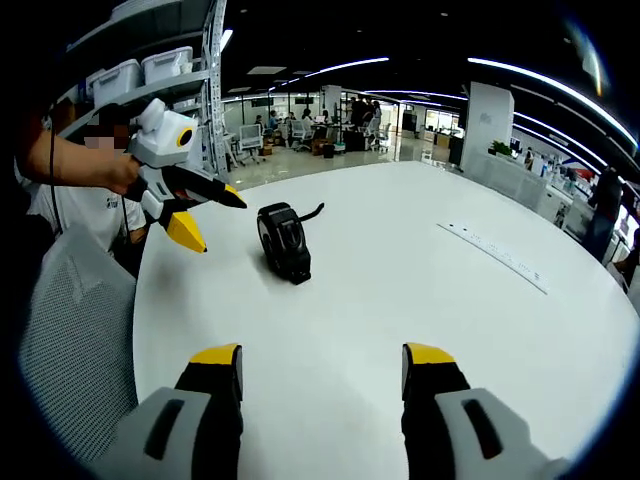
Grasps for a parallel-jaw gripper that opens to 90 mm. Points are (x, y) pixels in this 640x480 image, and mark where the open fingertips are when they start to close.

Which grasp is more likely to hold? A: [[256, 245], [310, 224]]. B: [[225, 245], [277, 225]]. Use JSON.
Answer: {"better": "A", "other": "finger_hits_object"}

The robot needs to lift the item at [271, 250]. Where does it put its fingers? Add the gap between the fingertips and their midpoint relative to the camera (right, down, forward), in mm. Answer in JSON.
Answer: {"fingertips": [[254, 244], [307, 221]], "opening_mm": 85, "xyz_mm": [-54, -20, 276]}

